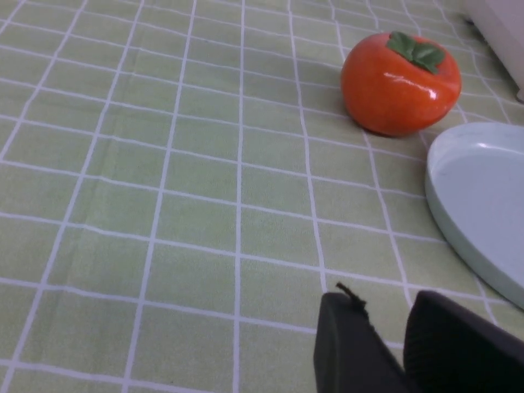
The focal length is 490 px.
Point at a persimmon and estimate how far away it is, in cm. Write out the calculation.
Pixel: (398, 84)
Opposite edges: (386, 135), (413, 36)
Apparent size = sqrt((413 - 386)**2 + (135 - 36)**2) = 103 px
Real size ~ 6.7 cm
Depth = focal length * real size / apparent size = 490 * 6.7 / 103 = 31.9 cm
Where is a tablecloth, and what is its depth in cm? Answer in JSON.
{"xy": [57, 190], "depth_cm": 26.1}
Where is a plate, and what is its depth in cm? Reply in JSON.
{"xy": [489, 190], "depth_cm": 31.9}
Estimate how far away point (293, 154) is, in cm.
32.0
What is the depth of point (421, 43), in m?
0.33
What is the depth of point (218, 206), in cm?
27.4
